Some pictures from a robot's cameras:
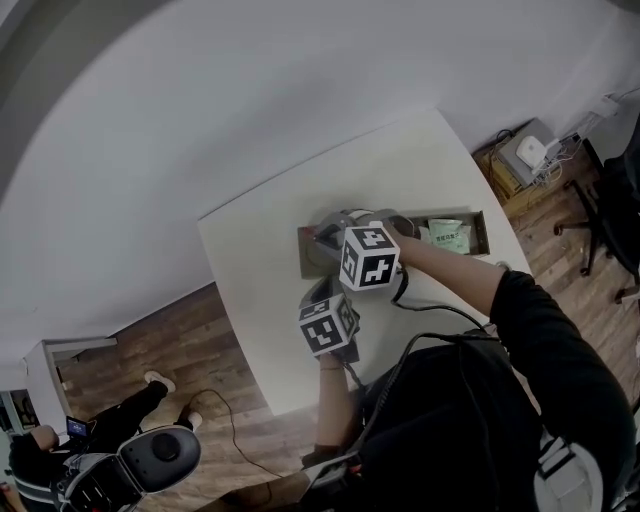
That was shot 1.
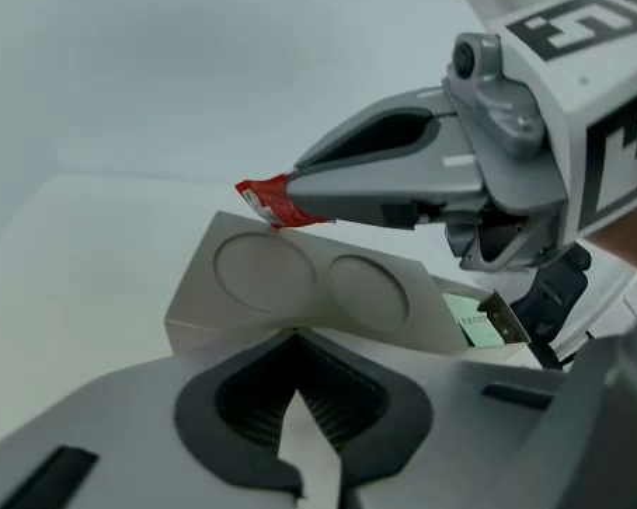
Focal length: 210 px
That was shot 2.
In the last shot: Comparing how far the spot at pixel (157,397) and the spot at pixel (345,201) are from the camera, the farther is the spot at pixel (345,201).
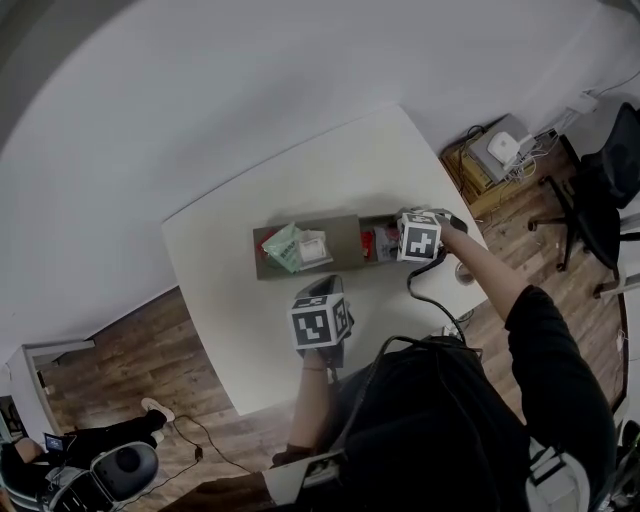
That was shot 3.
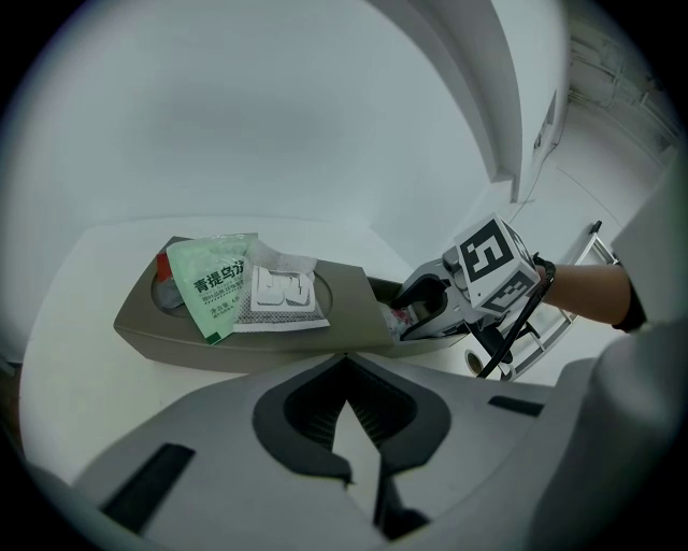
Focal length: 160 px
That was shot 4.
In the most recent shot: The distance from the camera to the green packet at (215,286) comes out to 112 mm.
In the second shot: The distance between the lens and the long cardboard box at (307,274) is 171 mm.
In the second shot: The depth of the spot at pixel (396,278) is 214 mm.
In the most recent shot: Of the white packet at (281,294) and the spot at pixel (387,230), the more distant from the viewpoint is the spot at pixel (387,230).
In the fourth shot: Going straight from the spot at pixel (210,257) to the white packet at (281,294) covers 73 mm.
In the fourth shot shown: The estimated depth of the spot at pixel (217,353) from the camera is 95 mm.
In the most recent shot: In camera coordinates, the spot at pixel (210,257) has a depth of 117 mm.
